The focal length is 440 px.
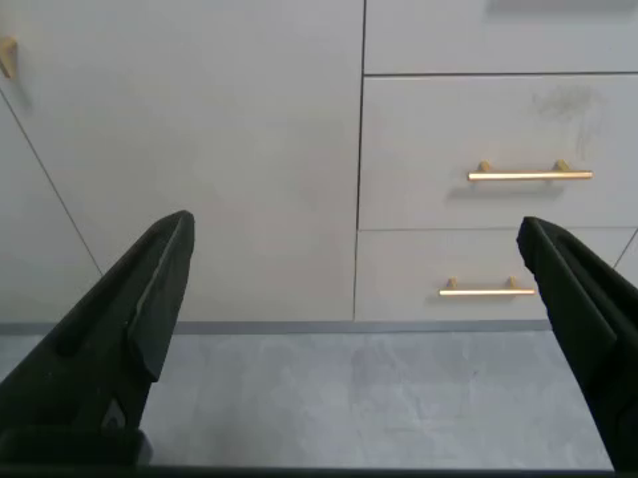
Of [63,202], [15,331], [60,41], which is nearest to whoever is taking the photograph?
[60,41]

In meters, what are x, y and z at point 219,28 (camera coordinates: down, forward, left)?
(-0.218, 0.452, 0.102)

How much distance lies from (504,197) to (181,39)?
0.47 m

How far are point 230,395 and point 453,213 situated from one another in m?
0.49

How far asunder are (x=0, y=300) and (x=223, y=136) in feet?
1.94

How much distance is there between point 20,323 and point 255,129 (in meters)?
0.69

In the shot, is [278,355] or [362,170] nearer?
[362,170]

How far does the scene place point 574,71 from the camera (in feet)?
1.61

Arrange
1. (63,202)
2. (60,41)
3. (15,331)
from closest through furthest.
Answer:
(60,41) → (63,202) → (15,331)

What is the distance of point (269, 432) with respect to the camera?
0.73 metres

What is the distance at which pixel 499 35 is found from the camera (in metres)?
0.46

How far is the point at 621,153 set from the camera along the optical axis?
1.883 feet

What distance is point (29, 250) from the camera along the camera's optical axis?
71.2 cm

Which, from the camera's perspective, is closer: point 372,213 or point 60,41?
point 60,41

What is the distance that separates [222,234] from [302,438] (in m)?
0.36

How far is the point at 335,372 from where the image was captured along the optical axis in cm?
79.6

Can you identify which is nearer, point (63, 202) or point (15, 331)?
point (63, 202)

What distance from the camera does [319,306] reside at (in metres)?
0.84

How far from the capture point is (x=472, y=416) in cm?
74.3

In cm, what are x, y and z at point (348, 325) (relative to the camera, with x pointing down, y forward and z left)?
(17.0, 85.4, -5.9)

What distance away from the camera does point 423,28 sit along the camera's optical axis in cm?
45.6

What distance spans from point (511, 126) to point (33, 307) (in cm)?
87.5

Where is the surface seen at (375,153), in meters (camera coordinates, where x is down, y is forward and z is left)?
(-0.113, 0.571, -0.074)
